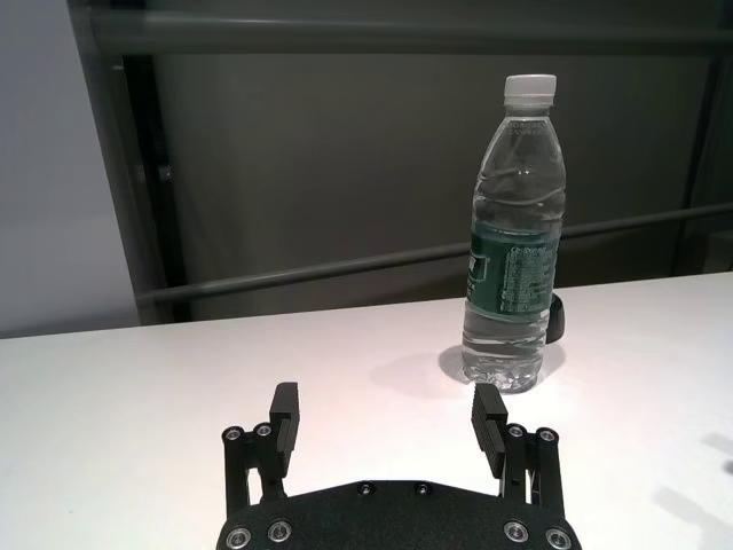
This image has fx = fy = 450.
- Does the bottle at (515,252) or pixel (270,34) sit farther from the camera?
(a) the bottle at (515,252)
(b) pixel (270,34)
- (b)
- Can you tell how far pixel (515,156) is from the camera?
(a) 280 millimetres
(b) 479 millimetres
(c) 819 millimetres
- (a)
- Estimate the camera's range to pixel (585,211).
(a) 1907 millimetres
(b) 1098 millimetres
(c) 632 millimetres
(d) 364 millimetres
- (b)
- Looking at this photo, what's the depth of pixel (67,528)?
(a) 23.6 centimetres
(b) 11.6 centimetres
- (a)
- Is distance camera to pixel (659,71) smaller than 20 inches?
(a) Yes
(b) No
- (b)
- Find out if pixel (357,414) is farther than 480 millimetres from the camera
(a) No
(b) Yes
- (a)
